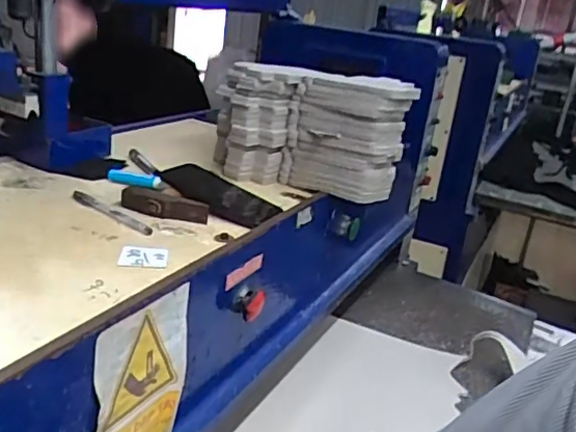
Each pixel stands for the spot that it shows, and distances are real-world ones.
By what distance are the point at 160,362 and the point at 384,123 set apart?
445 millimetres

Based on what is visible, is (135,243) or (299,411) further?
(299,411)

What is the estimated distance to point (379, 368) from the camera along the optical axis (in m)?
1.01

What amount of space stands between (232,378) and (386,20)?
4.907 ft

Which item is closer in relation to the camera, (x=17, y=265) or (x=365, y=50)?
(x=17, y=265)

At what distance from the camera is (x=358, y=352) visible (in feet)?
3.42

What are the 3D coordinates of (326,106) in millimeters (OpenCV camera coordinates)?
(54, -155, 837)

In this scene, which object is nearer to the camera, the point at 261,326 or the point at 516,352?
the point at 261,326

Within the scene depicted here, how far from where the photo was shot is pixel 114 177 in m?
0.82

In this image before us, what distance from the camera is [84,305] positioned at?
20.46 inches

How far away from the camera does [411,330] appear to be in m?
1.15

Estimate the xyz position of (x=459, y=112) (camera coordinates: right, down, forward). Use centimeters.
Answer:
(56.9, -34.3, 196.7)

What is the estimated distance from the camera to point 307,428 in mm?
853

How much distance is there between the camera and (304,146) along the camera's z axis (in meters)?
0.88

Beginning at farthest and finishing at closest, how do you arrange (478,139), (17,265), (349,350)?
(478,139), (349,350), (17,265)

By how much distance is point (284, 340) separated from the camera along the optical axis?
0.85 meters

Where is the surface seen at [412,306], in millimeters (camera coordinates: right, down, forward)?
(261, 190, 1239)

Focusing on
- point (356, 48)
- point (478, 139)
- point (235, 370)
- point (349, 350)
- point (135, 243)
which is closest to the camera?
point (135, 243)

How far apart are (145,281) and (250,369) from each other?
0.27 m

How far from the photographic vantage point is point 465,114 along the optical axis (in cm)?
197.3

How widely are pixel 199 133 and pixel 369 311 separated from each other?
48.7 cm

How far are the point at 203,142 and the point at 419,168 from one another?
549 mm

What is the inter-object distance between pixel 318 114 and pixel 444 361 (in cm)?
50.8
